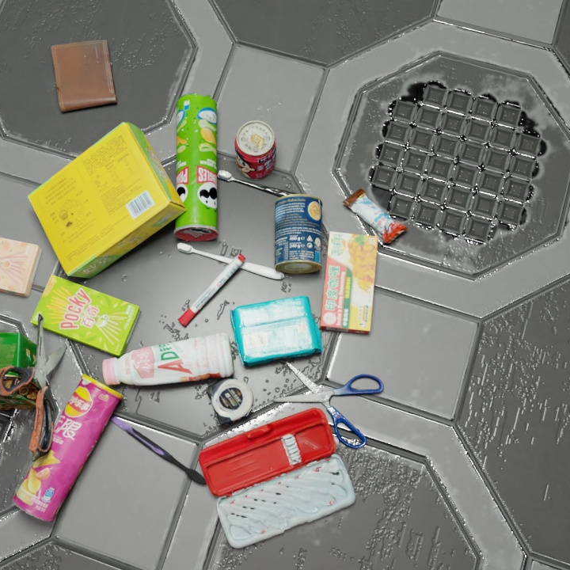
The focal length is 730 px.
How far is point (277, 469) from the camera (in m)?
1.054
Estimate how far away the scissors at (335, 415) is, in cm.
110.8
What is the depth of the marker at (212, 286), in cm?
115.1
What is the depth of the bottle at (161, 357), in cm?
111.0
